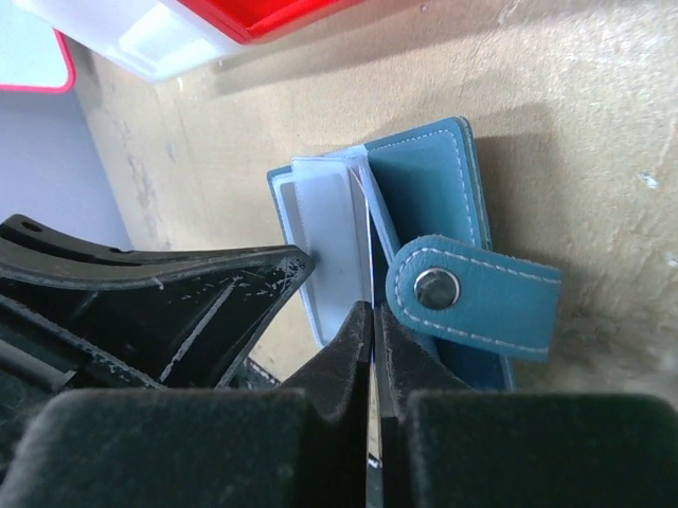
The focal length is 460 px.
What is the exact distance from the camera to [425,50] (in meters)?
0.138

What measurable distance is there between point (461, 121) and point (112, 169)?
599mm

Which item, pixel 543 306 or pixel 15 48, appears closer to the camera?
pixel 543 306

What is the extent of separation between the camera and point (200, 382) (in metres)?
0.200

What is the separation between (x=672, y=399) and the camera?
0.361 ft

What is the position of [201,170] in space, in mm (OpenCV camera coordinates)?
(-97, -59, 340)

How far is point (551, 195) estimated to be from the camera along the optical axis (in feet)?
0.392

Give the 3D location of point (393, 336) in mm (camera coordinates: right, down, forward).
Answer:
(13, 19, 108)

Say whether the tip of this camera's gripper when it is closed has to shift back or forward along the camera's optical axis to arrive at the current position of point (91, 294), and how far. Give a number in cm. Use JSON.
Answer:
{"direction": "forward", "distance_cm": 2.8}

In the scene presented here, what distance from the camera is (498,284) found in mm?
101

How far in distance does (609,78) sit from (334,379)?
88 millimetres

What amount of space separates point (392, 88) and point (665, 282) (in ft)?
0.332

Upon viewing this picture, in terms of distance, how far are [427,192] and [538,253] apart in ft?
0.122

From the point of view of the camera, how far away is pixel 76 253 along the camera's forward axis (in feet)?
0.630

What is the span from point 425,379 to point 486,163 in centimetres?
7.7

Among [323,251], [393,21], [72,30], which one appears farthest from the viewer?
[72,30]

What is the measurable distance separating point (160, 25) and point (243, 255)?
0.095m

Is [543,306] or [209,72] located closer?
[543,306]

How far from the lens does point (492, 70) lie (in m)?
0.122

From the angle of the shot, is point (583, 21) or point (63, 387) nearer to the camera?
point (583, 21)

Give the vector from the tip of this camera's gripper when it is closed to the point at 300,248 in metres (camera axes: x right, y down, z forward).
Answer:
(-0.029, -0.020, 0.075)

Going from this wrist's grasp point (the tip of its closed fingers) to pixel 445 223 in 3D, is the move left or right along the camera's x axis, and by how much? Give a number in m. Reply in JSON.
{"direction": "right", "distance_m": 0.019}

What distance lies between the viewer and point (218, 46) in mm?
172

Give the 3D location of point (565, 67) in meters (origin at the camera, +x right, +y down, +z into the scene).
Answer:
(0.054, -0.045, 0.105)

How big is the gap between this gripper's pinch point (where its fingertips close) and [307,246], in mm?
75

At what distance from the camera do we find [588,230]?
0.374 ft

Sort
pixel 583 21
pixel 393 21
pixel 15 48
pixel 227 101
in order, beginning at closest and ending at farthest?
pixel 583 21, pixel 393 21, pixel 227 101, pixel 15 48
